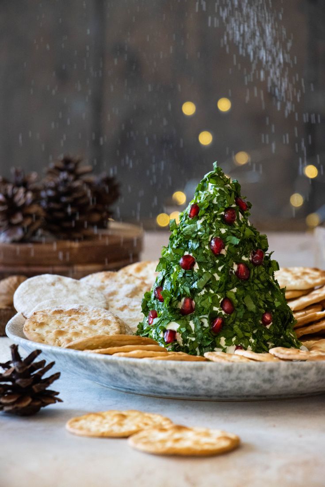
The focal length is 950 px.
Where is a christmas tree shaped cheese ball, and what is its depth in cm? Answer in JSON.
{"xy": [216, 279], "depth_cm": 61.4}
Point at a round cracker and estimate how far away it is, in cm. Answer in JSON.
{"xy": [184, 441], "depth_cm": 49.8}
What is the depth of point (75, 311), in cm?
66.0
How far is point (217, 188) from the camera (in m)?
0.636
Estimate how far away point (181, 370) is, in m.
0.542
